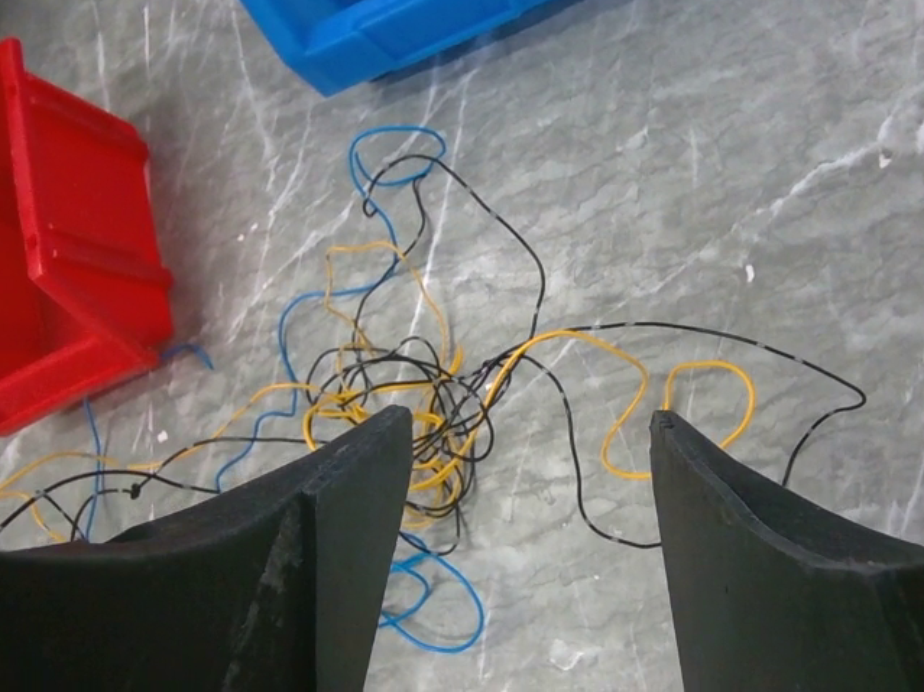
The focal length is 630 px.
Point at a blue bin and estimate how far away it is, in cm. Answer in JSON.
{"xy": [343, 41], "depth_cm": 29.1}
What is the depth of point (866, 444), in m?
0.250
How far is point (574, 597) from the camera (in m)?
0.274
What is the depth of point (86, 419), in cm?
37.5
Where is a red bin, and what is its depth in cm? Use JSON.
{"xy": [48, 279], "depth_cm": 29.3}
